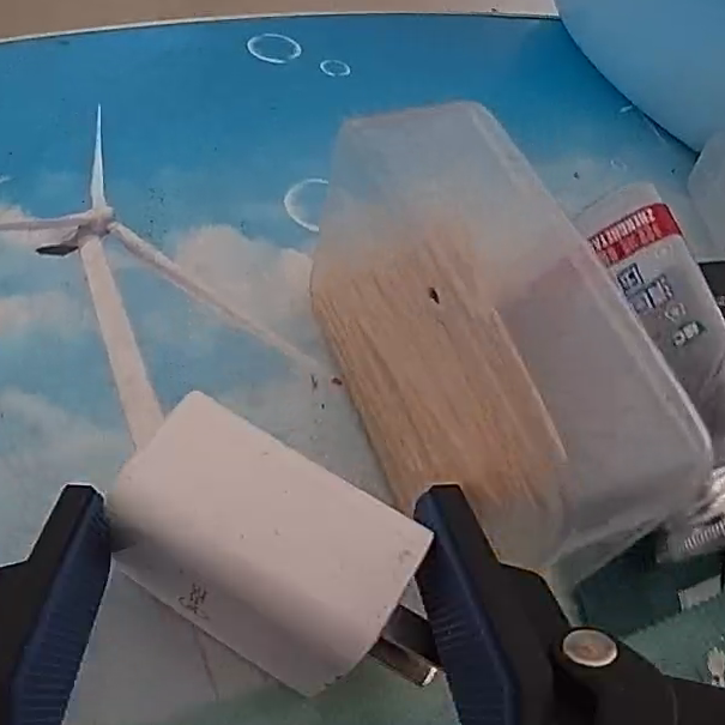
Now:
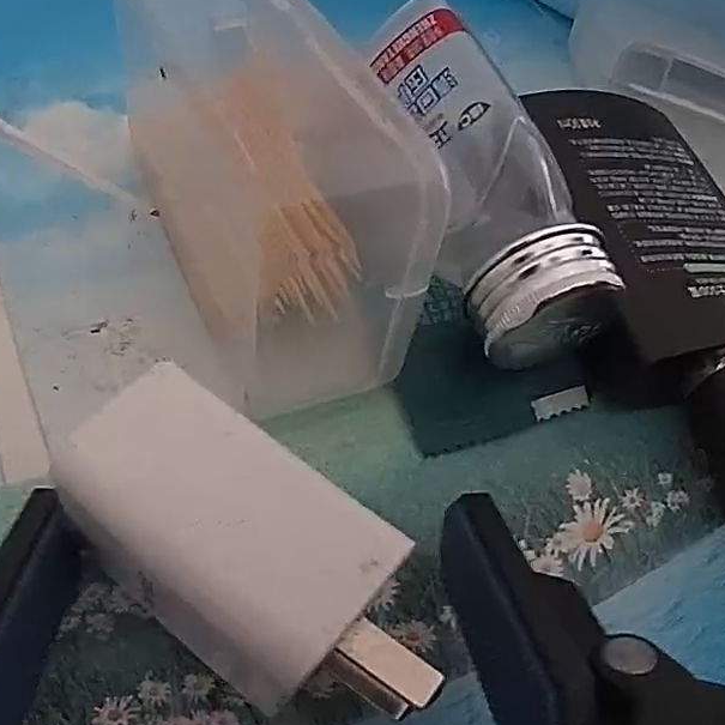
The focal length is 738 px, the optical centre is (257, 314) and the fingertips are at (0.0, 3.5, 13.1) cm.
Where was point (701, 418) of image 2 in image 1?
out of view
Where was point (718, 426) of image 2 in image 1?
out of view
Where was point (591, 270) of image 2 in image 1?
out of view
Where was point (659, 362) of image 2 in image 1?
out of view
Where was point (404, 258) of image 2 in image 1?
[632, 481]
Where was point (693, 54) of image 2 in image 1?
out of view
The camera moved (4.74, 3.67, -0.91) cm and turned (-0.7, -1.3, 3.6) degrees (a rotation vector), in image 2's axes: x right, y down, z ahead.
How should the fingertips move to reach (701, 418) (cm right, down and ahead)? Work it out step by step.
Match in image 1: out of view, so can't triangulate
Depth by eye ≈ 14.0 cm
Right of the camera ≈ 9.8 cm
Down from the camera ≈ 2.3 cm
From the fingertips = (right, down, depth) − fingertips = (9.8, 2.3, 14.0) − (0.0, 3.5, 13.1) = (9.8, -1.2, 0.9) cm
Between the fingers? no
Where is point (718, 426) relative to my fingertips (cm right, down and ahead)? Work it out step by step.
Match in image 1: out of view, so can't triangulate
Depth by eye ≈ 13.4 cm
Right of the camera ≈ 9.8 cm
Down from the camera ≈ 2.4 cm
From the fingertips = (right, down, depth) − fingertips = (9.8, 2.4, 13.4) − (0.0, 3.5, 13.1) = (9.8, -1.1, 0.3) cm
Between the fingers? no
